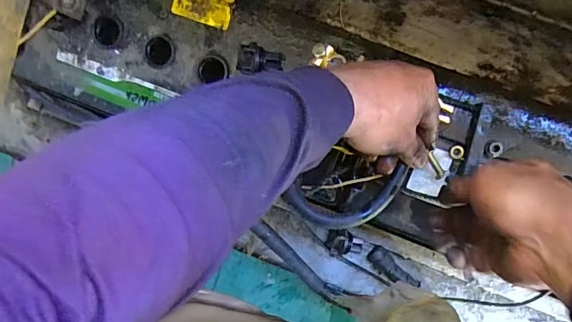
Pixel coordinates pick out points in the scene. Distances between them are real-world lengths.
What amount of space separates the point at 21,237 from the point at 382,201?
0.300 metres

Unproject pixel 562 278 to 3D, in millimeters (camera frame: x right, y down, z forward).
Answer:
(160, 68, 237)

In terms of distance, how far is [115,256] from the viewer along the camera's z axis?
0.178 m

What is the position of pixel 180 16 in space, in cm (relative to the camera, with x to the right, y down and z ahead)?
(-10.7, -14.7, 47.6)

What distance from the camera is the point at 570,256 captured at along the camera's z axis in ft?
0.763

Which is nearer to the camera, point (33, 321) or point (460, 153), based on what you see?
point (33, 321)

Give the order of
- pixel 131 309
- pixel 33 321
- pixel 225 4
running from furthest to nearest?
pixel 225 4 → pixel 131 309 → pixel 33 321

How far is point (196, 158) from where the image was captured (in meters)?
0.216

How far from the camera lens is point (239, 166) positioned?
0.235 meters

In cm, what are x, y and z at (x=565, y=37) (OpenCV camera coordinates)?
(29.5, -12.9, 45.5)

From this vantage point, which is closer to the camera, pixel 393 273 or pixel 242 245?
pixel 393 273

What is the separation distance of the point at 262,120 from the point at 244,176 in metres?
0.037

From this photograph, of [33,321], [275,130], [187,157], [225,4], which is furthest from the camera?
[225,4]

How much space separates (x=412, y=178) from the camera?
0.431 metres

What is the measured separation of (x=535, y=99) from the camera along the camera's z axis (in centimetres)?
47.1

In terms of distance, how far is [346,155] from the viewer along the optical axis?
1.468 ft

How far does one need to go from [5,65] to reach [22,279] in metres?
0.248

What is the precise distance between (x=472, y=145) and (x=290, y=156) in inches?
8.97

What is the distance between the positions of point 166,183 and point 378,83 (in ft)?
0.598

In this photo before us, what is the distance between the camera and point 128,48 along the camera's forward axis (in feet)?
1.605

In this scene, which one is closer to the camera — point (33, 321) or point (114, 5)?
point (33, 321)

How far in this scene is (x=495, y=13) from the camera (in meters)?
0.478

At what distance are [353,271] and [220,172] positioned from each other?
335 millimetres
